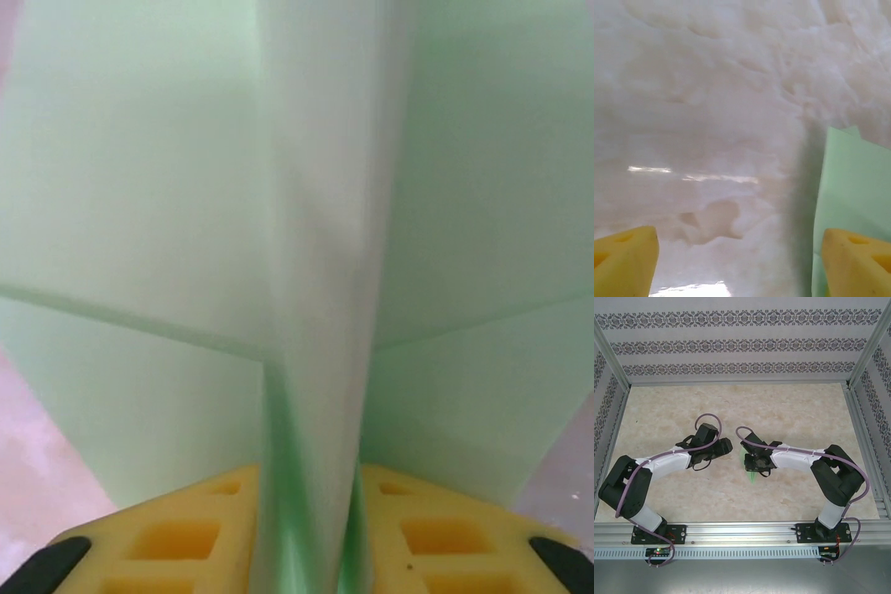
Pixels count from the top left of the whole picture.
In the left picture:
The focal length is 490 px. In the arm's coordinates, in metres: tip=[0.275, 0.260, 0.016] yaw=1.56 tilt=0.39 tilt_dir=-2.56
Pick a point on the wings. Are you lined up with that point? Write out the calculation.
Wings: at (136, 198)
Going straight down, the gripper lands at: (318, 470)
Offset right in the picture ≈ -0.039 m
Offset up in the picture ≈ 0.056 m
Picture right, in the arm's axes = (cos(yaw), sin(yaw)) = (cos(1.56), sin(1.56)) = (0.011, 1.000)
Picture up, in the arm's axes = (-sin(yaw), cos(yaw)) = (-1.000, 0.011)
Move = offset right * picture right + offset up * picture up = -0.039 * (0.011, 1.000) + 0.056 * (-1.000, 0.011) = (-0.056, -0.038) m
Goal = tip + move = (0.275, 0.260) + (-0.056, -0.038) = (0.219, 0.222) m
Length of the move = sqrt((-0.056)^2 + (-0.038)^2) = 0.068 m
Lined up (within 0.02 m)? 0.068 >= 0.02, so no
